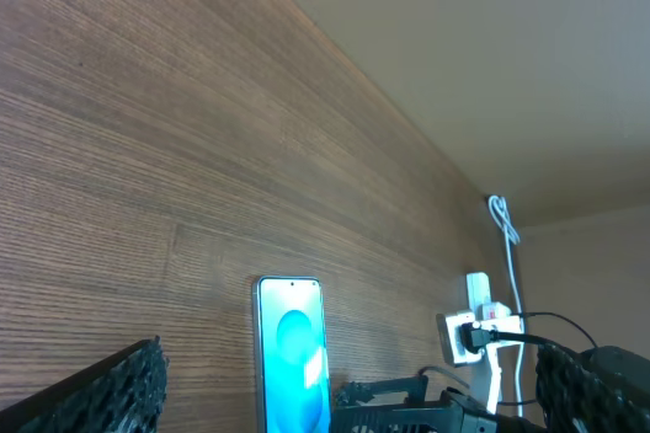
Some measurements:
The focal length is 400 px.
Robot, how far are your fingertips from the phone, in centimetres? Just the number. 22.1
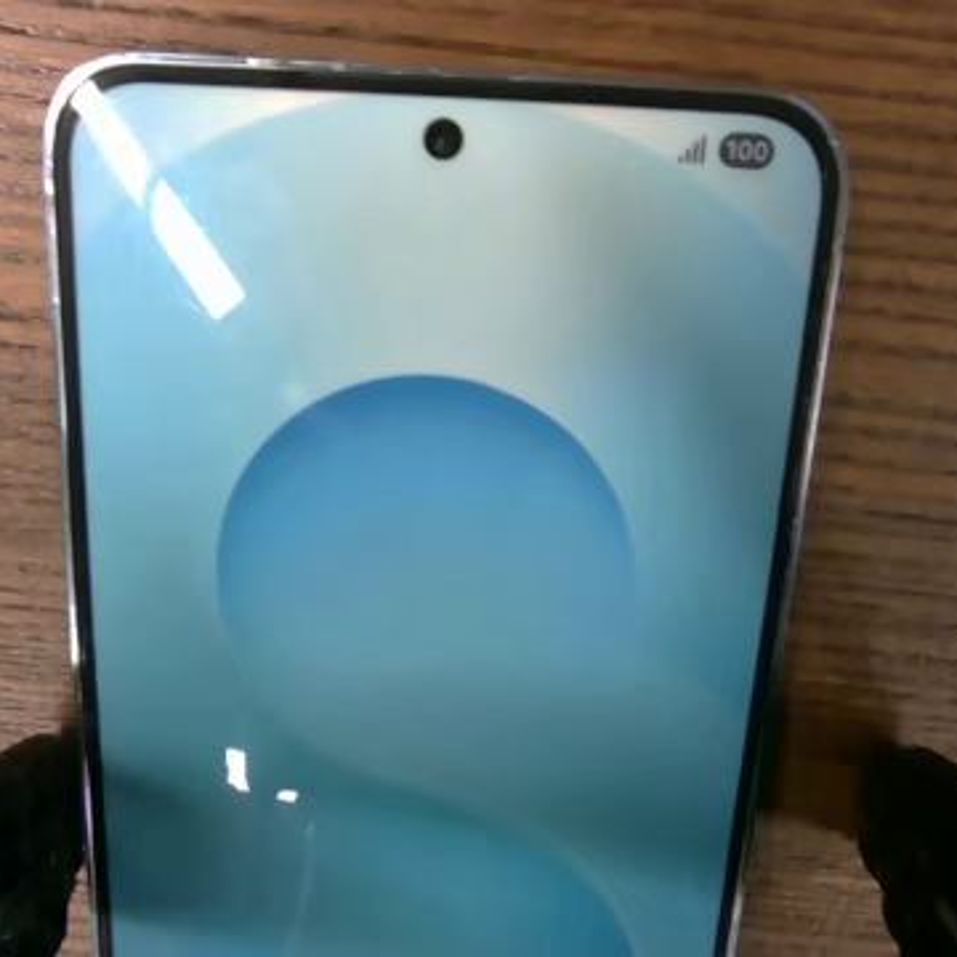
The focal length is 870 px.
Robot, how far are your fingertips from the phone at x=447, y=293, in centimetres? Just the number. 5.3
